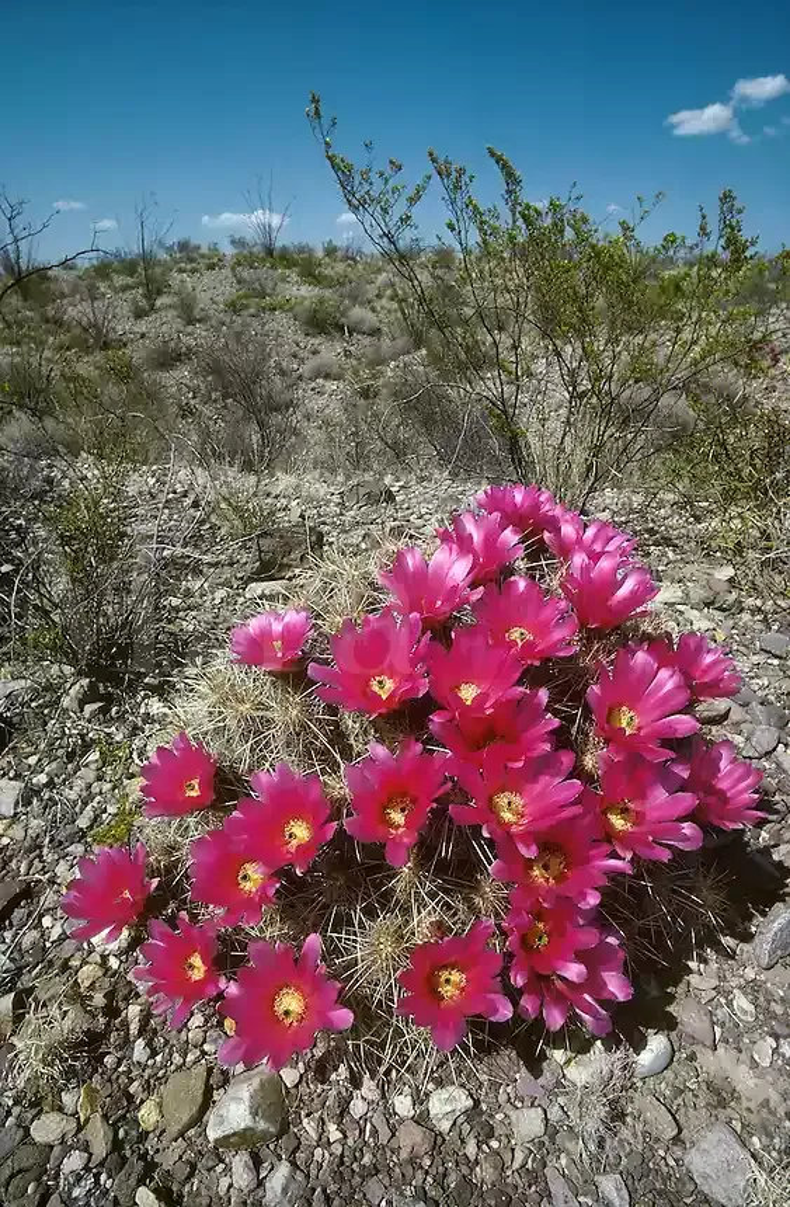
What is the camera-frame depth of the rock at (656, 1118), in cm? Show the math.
Opposite edges: (637, 1094), (672, 1139)
Real size across the line of sight ≈ 3.7 cm
Apparent size = √((672 - 637)² + (1139 - 1094)²) = 57 px
Focal length ≈ 740 px
Depth = focal length × real size / apparent size = 740 × 3.7 / 57 = 48.0 cm
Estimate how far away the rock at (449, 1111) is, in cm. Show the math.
Opposite edges: (467, 1091), (433, 1126)
Real size across the line of sight ≈ 3.2 cm
Apparent size = √((467 - 433)² + (1126 - 1091)²) = 49 px
Depth = focal length × real size / apparent size = 740 × 3.2 / 49 = 48.3 cm
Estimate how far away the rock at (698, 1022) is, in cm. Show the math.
Opposite edges: (690, 996), (699, 1044)
Real size across the line of sight ≈ 3.5 cm
Apparent size = √((699 - 690)² + (1044 - 996)²) = 49 px
Depth = focal length × real size / apparent size = 740 × 3.5 / 49 = 52.9 cm
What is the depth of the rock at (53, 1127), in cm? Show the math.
Opposite edges: (29, 1129), (76, 1129)
Real size across the line of sight ≈ 3.1 cm
Apparent size = 76 - 29 = 47 px
Depth = focal length × real size / apparent size = 740 × 3.1 / 47 = 48.8 cm
